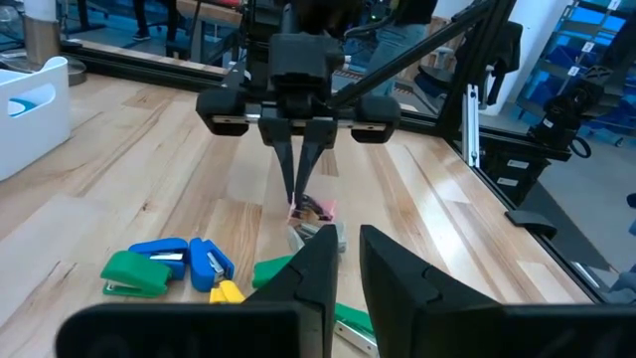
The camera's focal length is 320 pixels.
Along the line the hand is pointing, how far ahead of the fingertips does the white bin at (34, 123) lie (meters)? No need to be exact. Something like 0.19m.
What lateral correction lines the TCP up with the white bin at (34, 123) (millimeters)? Roughly 268mm to the left for the white bin at (34, 123).
